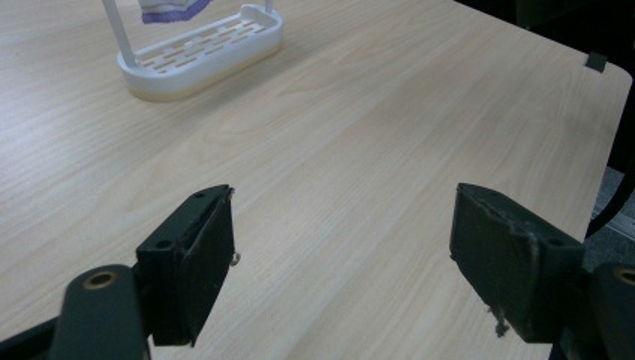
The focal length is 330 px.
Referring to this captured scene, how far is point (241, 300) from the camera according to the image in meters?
0.18

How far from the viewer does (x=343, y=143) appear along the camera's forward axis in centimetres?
26.6

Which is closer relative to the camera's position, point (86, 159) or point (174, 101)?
point (86, 159)

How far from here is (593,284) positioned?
0.205ft

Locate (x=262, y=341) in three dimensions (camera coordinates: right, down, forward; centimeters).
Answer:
(-2.8, 8.2, 16.6)

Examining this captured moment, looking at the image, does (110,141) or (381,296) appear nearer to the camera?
(381,296)

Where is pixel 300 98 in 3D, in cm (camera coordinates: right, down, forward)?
(-1.6, -7.5, 29.6)

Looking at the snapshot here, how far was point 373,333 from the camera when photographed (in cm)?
17.5

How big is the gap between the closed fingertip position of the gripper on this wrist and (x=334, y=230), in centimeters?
10.2

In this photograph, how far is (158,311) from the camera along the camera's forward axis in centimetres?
6.2

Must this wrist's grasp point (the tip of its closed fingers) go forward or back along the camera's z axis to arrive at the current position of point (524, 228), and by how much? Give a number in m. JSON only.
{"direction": "back", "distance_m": 0.041}

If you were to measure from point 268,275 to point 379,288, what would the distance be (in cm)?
6.5

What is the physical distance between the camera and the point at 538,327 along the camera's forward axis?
6.9 cm

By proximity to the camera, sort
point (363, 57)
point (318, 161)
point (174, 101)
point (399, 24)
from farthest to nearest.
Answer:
point (399, 24), point (363, 57), point (174, 101), point (318, 161)

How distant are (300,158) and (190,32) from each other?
0.18 meters

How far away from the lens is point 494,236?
7.9cm

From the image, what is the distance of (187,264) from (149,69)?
0.25 meters

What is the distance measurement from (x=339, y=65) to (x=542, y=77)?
239mm

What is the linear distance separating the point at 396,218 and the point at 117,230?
0.18m

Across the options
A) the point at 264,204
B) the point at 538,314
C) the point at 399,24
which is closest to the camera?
the point at 538,314

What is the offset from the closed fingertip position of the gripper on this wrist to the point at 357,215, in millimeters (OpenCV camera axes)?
(17, 16, 109)

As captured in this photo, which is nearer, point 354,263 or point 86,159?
point 354,263

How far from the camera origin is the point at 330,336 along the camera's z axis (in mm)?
171

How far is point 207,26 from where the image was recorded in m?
0.33

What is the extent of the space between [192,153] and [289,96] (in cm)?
10.4

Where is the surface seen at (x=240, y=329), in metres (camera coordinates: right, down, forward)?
(-0.040, 0.077, 0.168)

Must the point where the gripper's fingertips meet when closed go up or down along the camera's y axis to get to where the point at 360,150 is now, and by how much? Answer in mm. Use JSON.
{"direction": "up", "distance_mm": 31}
